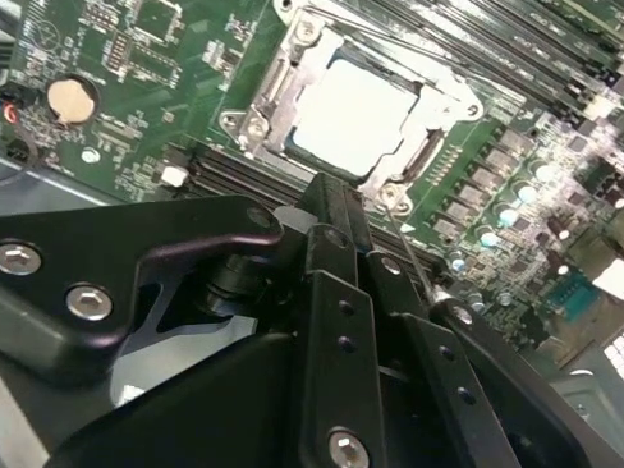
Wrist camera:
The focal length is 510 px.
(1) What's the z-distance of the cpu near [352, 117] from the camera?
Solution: 224 millimetres
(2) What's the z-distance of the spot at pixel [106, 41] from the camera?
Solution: 214 millimetres
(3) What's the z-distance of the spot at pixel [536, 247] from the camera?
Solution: 271 millimetres
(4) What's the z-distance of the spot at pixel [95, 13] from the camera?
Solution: 208 millimetres
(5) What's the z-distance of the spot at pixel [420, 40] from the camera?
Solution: 214 millimetres
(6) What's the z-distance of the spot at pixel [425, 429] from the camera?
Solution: 82 millimetres
